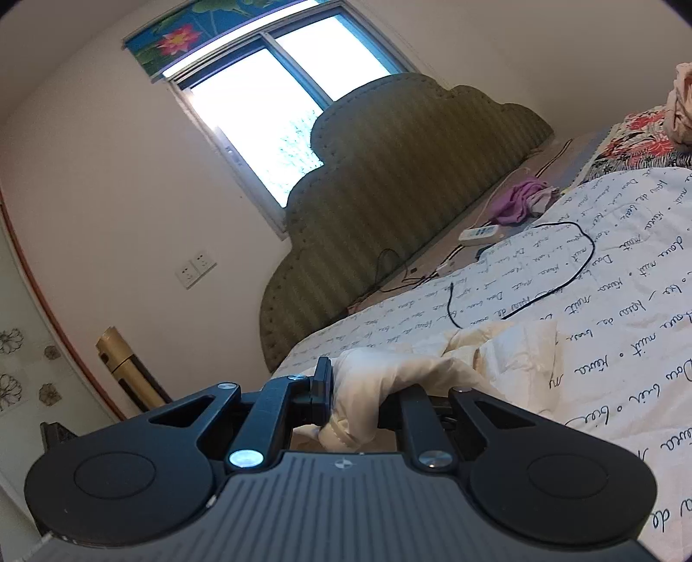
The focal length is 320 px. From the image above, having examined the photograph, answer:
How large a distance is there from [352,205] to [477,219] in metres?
0.556

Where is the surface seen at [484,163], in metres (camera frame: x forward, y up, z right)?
(1.552, 0.689, 0.775)

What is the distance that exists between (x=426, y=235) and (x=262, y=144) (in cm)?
89.5

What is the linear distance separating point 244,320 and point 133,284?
545 millimetres

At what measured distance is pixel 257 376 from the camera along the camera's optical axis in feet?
4.462

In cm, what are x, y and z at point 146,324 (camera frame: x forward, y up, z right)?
(125.0, -15.8, -87.3)

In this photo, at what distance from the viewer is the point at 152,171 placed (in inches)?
48.40

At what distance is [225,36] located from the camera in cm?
122.9

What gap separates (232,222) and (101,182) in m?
0.722

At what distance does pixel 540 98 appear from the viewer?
1.575 meters

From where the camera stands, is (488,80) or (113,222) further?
(488,80)

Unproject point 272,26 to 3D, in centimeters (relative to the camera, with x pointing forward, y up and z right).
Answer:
(130.3, 144.4, -38.5)

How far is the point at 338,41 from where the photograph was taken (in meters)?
1.456

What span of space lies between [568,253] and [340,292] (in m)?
0.989

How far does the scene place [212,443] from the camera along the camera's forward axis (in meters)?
0.065

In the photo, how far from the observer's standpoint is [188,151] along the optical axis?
1.273m

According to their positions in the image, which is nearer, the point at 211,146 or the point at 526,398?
the point at 526,398

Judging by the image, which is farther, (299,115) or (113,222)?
(299,115)

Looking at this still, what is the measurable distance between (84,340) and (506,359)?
164.7 cm

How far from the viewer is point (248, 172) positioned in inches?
54.04

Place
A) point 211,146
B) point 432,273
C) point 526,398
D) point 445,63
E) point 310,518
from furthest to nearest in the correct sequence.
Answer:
point 445,63 → point 211,146 → point 432,273 → point 526,398 → point 310,518

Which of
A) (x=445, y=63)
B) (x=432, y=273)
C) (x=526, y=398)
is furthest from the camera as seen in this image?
(x=445, y=63)

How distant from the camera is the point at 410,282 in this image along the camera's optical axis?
1216 mm
